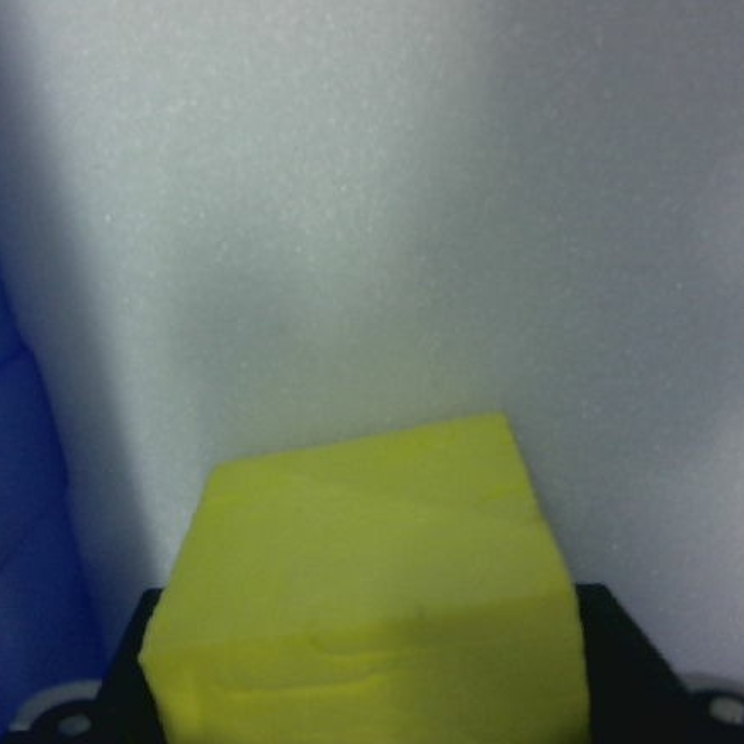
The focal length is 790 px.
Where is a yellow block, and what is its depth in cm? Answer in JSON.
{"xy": [371, 590], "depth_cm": 11.6}
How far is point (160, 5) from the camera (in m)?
0.145
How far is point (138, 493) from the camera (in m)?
0.176
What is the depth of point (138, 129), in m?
0.152
